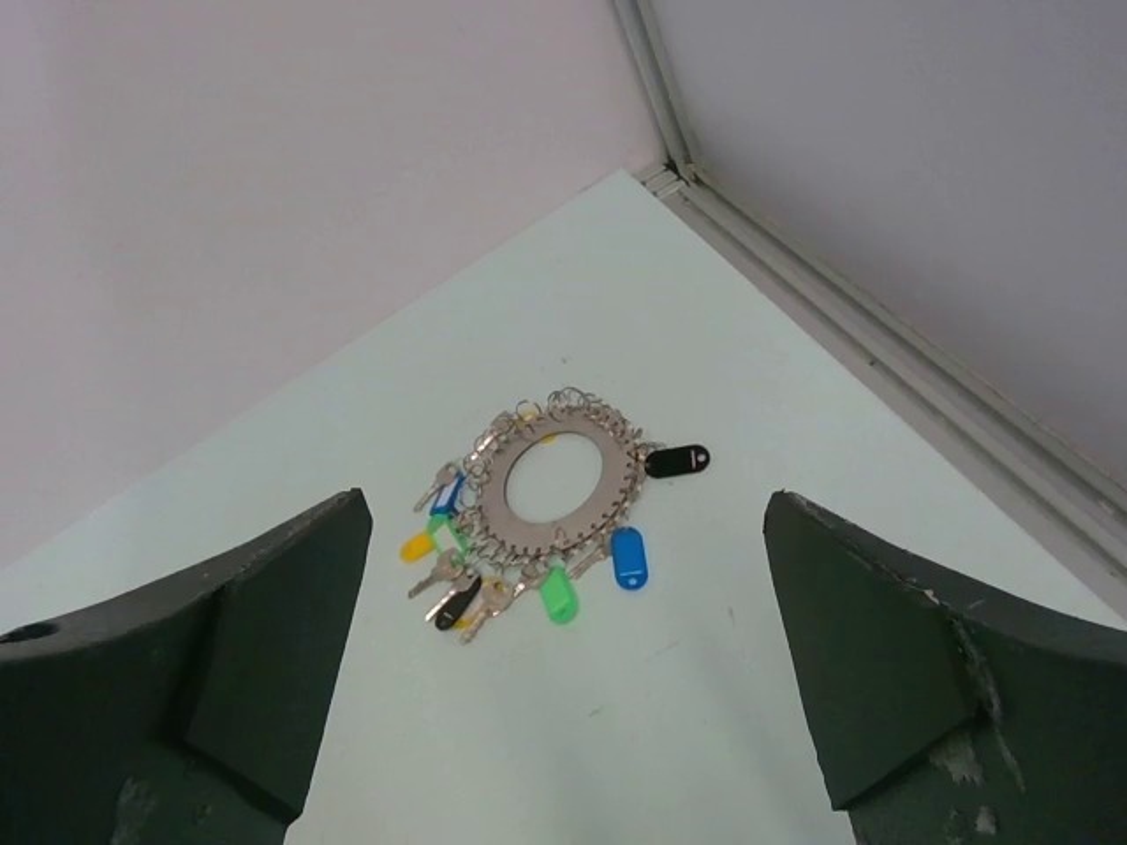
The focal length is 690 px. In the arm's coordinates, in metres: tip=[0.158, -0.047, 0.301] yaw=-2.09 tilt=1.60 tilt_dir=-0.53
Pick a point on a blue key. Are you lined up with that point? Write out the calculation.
Blue key: pixel (627, 550)
Spot straight below the gripper: (812, 804)
Error right in the picture ≈ -0.090 m
Error up in the picture ≈ 0.169 m
Picture right, in the arm's axes = (cos(yaw), sin(yaw)) = (cos(-2.09), sin(-2.09)) = (-0.496, -0.868)
Picture up, in the arm's axes = (-sin(yaw), cos(yaw)) = (0.868, -0.496)
Move = error right * picture right + error up * picture up = -0.090 * (-0.496, -0.868) + 0.169 * (0.868, -0.496) = (0.191, -0.006) m
Goal = tip + move = (0.158, -0.047) + (0.191, -0.006) = (0.349, -0.053) m
Length of the move = sqrt(0.191^2 + (-0.006)^2) = 0.191 m
Lined up (within 0.02 m)? 0.191 >= 0.02, so no
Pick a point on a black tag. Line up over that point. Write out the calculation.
Black tag: pixel (687, 458)
Spot straight below the gripper: (812, 804)
Error right in the picture ≈ -0.038 m
Error up in the picture ≈ 0.233 m
Picture right, in the arm's axes = (cos(yaw), sin(yaw)) = (cos(-2.09), sin(-2.09)) = (-0.496, -0.868)
Picture up, in the arm's axes = (-sin(yaw), cos(yaw)) = (0.868, -0.496)
Move = error right * picture right + error up * picture up = -0.038 * (-0.496, -0.868) + 0.233 * (0.868, -0.496) = (0.221, -0.083) m
Goal = tip + move = (0.158, -0.047) + (0.221, -0.083) = (0.379, -0.130) m
Length of the move = sqrt(0.221^2 + (-0.083)^2) = 0.236 m
Already lined up (within 0.02 m)? 0.236 >= 0.02, so no
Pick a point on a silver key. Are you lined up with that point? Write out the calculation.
Silver key: pixel (448, 567)
Spot straight below the gripper: (812, 804)
Error right in the picture ≈ -0.243 m
Error up in the picture ≈ 0.191 m
Picture right, in the arm's axes = (cos(yaw), sin(yaw)) = (cos(-2.09), sin(-2.09)) = (-0.496, -0.868)
Picture up, in the arm's axes = (-sin(yaw), cos(yaw)) = (0.868, -0.496)
Move = error right * picture right + error up * picture up = -0.243 * (-0.496, -0.868) + 0.191 * (0.868, -0.496) = (0.286, 0.116) m
Goal = tip + move = (0.158, -0.047) + (0.286, 0.116) = (0.444, 0.069) m
Length of the move = sqrt(0.286^2 + 0.116^2) = 0.309 m
Lined up (within 0.02 m)? 0.309 >= 0.02, so no
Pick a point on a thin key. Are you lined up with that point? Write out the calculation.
Thin key: pixel (495, 597)
Spot straight below the gripper: (812, 804)
Error right in the picture ≈ -0.198 m
Error up in the picture ≈ 0.157 m
Picture right, in the arm's axes = (cos(yaw), sin(yaw)) = (cos(-2.09), sin(-2.09)) = (-0.496, -0.868)
Picture up, in the arm's axes = (-sin(yaw), cos(yaw)) = (0.868, -0.496)
Move = error right * picture right + error up * picture up = -0.198 * (-0.496, -0.868) + 0.157 * (0.868, -0.496) = (0.234, 0.094) m
Goal = tip + move = (0.158, -0.047) + (0.234, 0.094) = (0.392, 0.047) m
Length of the move = sqrt(0.234^2 + 0.094^2) = 0.252 m
Lined up (within 0.02 m)? 0.252 >= 0.02, so no
